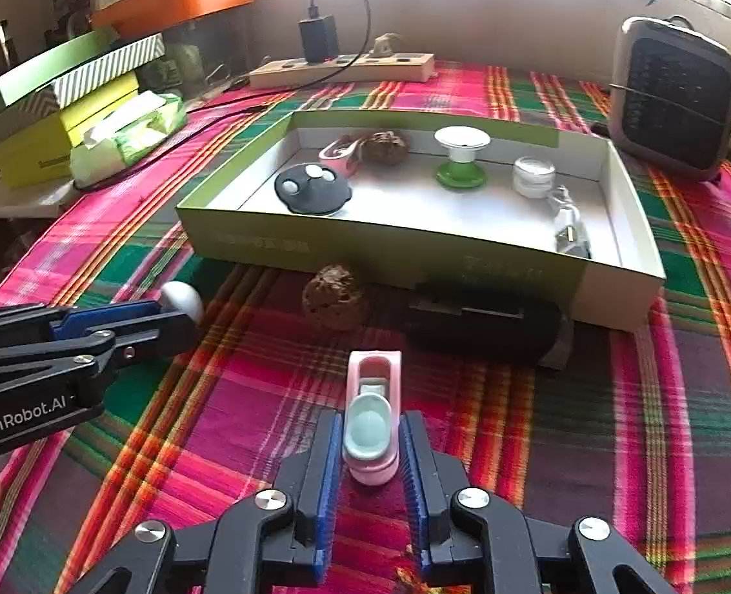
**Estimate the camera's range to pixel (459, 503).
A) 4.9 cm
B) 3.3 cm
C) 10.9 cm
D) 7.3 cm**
D

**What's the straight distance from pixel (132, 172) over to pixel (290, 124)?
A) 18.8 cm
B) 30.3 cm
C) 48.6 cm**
A

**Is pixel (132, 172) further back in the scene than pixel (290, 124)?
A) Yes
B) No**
A

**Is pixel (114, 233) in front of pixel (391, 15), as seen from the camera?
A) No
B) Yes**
B

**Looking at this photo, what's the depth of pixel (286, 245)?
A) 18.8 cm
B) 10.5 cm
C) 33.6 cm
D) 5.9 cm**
A

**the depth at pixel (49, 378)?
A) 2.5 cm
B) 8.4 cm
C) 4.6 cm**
B

